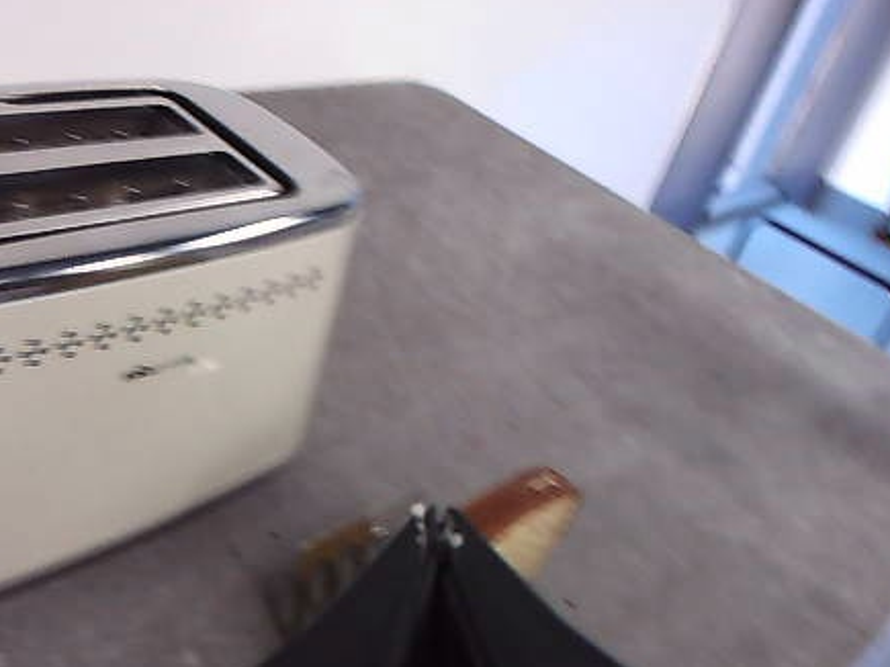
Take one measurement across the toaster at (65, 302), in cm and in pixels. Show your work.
Actual size ≈ 22.2 cm
Opposite edges: (61, 84), (70, 561)
Size in pixels = sqrt((70 - 61)^2 + (561 - 84)^2) = 477 px
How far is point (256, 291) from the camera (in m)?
0.402
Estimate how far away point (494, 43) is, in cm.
120.7
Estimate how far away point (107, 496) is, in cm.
41.0
